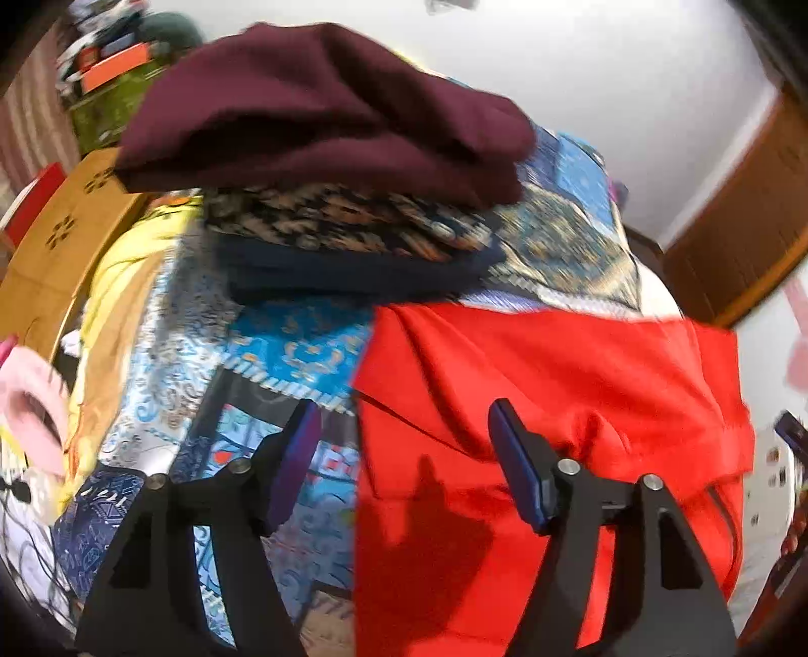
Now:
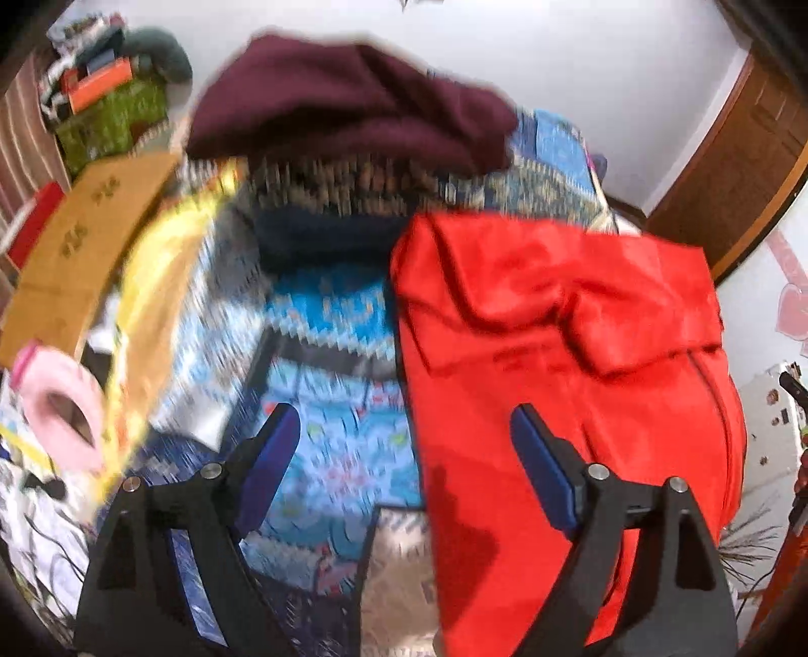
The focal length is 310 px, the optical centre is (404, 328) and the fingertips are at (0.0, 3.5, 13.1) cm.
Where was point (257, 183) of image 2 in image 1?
[210, 204]
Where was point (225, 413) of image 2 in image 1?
[174, 454]
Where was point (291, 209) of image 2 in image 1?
[247, 238]
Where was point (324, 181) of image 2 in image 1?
[283, 209]
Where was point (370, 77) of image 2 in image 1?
[341, 76]
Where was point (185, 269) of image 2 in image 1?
[141, 291]
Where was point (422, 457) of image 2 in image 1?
[365, 549]
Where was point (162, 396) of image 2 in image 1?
[108, 428]
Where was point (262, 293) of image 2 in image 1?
[222, 327]
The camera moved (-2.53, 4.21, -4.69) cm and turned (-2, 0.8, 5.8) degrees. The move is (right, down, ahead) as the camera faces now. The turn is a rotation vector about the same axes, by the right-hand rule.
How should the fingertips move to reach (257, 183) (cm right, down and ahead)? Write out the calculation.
Match in image 1: (210, 204)
Lens distortion: too large to triangulate
Depth by eye ≈ 21.2 cm
Right of the camera ≈ -12.0 cm
Down from the camera ≈ -11.8 cm
Offset = (right, down, depth) - fingertips = (-12.0, -11.8, 21.2) - (0.0, 3.5, 13.1) = (-12.0, -15.3, 8.1) cm
If I closed now, would that point be between the fingertips? no
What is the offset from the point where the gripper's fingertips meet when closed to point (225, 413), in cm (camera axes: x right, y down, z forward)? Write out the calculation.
Match in image 1: (174, 454)
Lens distortion: too large to triangulate
Depth by eye ≈ 23.5 cm
Right of the camera ≈ -15.8 cm
Down from the camera ≈ 7.5 cm
Offset = (right, down, depth) - fingertips = (-15.8, 7.5, 23.5) - (0.0, 3.5, 13.1) = (-15.8, 4.0, 10.4) cm
If I closed now, would that point be between the fingertips? no
